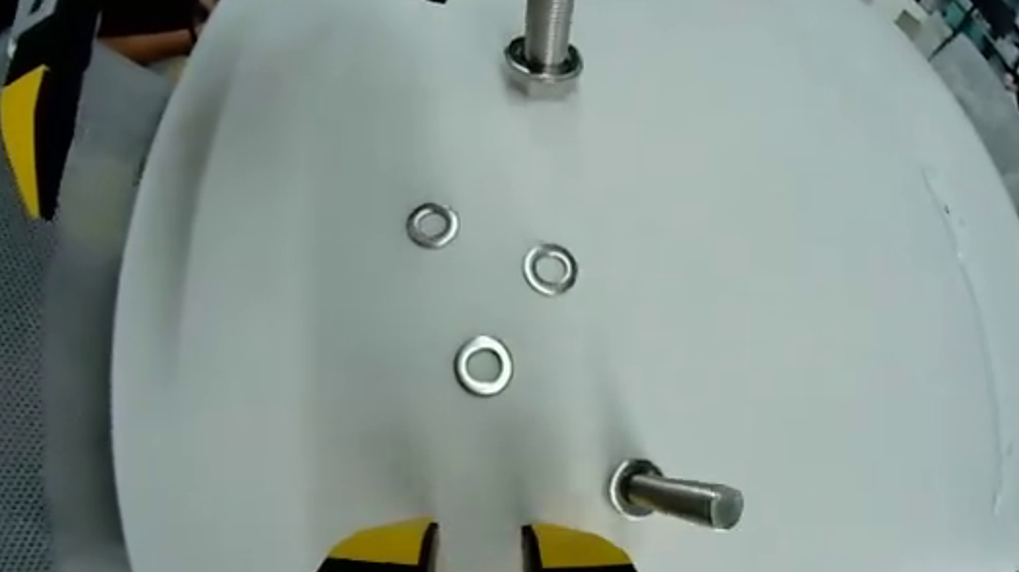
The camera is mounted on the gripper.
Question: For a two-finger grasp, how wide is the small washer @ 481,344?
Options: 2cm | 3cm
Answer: 2cm

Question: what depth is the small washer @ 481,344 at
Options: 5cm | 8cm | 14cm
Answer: 14cm

